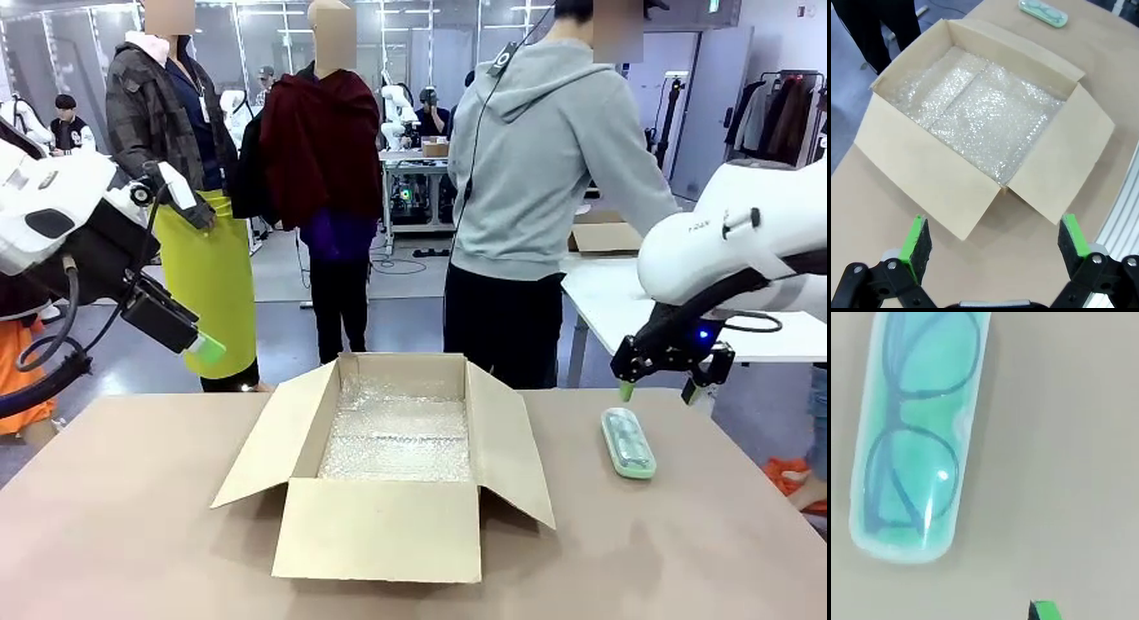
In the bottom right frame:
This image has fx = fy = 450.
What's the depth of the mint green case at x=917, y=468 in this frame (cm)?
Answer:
24.0 cm
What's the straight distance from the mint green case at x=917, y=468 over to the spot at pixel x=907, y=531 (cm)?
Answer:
3.7 cm
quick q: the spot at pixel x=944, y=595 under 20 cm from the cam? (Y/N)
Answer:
N
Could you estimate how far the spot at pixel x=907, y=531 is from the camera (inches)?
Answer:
9.7 in
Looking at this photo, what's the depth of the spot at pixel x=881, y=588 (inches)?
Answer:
10.9 in
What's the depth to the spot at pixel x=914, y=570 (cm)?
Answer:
27.8 cm
